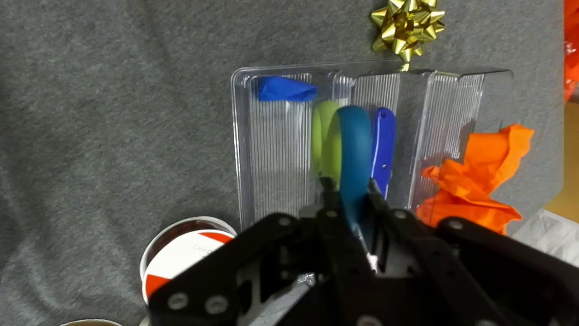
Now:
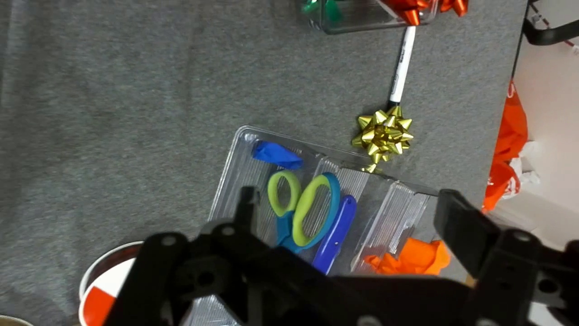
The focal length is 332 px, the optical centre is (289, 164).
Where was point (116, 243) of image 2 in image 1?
[157, 229]
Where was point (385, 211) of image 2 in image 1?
[431, 112]
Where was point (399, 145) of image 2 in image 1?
[430, 29]
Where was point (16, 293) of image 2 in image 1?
[86, 298]
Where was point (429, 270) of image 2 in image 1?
[505, 164]
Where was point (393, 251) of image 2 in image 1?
[456, 156]
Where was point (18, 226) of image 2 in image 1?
[59, 237]
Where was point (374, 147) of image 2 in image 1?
[400, 43]
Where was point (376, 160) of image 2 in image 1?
[407, 58]
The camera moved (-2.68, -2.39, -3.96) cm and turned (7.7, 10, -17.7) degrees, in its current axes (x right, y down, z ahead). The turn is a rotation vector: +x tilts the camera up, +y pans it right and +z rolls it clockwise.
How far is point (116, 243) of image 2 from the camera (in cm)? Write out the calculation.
Match in image 1: (157, 229)
Lens distortion: small
Without the rotation = (157, 229) rotated by (-7.7, -10, 17.7) degrees = (56, 226)
Shift in x = 56 - 116 = -60 px
Pixels from centre = 56 - 289 = -233 px
Depth = (focal length * move right - pixels from centre * move ahead) / shift = (332 * (-2.68) - (-233) * (-3.96)) / (-60) = (-889.76 - 922.68) / (-60) = -1812.44 / (-60) = 30.2 cm
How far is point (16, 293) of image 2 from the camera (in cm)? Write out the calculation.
Match in image 1: (86, 298)
Lens distortion: small
Without the rotation = (86, 298) rotated by (-7.7, -10, 17.7) degrees = (-68, 283)
Shift in x = -68 - 16 = -84 px
Pixels from centre = -68 - 289 = -357 px
Depth = (focal length * move right - pixels from centre * move ahead) / shift = (332 * (-2.68) - (-357) * (-3.96)) / (-84) = (-889.76 - 1413.72) / (-84) = -2303.48 / (-84) = 27.4 cm
